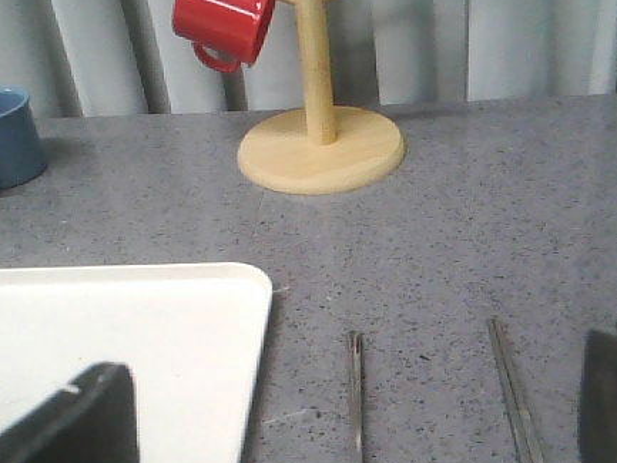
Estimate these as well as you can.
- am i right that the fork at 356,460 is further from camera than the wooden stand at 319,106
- No.
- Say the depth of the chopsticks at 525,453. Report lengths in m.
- About 0.349 m.
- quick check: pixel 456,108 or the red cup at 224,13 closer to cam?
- The red cup at 224,13.
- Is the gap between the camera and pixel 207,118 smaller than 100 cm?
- Yes.
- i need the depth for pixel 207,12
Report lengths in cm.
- About 53.2 cm.
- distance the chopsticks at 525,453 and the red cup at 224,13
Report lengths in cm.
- About 37.0 cm.
